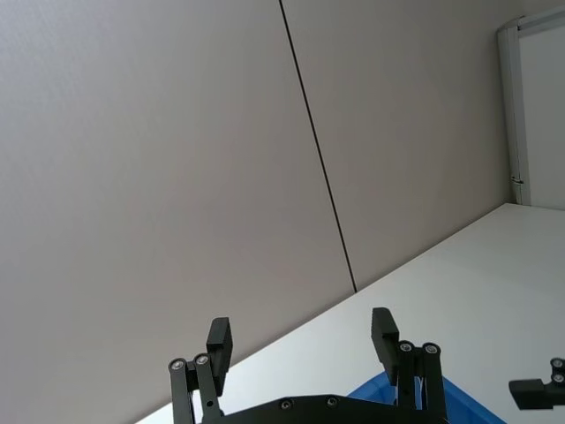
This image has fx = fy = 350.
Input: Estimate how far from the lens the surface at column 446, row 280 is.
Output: 57 centimetres
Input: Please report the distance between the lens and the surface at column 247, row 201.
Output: 50 centimetres
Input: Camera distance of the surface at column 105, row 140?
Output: 41 centimetres
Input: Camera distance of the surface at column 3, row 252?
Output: 38 centimetres
